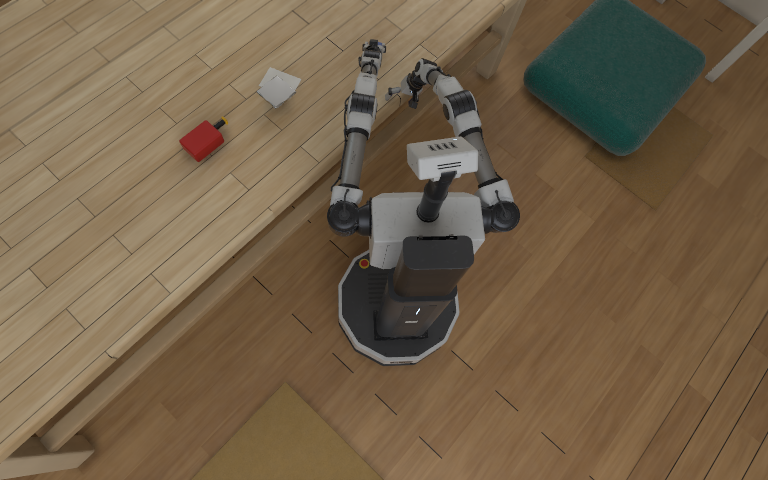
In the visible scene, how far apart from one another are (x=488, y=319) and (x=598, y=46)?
1.754 metres

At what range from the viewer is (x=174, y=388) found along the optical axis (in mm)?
2294

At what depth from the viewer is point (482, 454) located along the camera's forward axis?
2.295 meters

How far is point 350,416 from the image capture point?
2309 millimetres

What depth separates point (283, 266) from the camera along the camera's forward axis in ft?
8.323

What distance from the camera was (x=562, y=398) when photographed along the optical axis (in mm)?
2411

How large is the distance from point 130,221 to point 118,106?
487 mm

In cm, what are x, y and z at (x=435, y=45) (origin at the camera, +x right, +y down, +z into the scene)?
(21.9, -82.7, 211.0)

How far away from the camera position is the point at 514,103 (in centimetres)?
300.2

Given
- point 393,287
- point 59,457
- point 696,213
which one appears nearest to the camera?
point 393,287

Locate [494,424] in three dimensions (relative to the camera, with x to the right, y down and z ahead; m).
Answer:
(0.522, 0.872, 2.345)

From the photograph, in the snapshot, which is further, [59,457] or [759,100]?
[759,100]

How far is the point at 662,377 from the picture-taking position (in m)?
2.484

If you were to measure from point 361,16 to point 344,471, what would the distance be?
1998 mm

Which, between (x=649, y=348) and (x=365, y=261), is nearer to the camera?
(x=365, y=261)

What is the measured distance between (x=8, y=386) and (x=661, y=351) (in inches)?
108.69

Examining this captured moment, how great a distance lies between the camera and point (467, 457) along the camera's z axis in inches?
89.98

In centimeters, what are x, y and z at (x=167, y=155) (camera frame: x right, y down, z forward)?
(-80.1, -31.3, 183.6)

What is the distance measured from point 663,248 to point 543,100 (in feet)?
3.531

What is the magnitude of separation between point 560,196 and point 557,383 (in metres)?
1.028

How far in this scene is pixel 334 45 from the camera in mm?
2070

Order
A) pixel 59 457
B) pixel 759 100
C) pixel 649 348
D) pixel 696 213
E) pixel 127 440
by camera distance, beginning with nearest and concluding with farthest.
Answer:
pixel 59 457
pixel 127 440
pixel 649 348
pixel 696 213
pixel 759 100

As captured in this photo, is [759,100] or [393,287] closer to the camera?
[393,287]
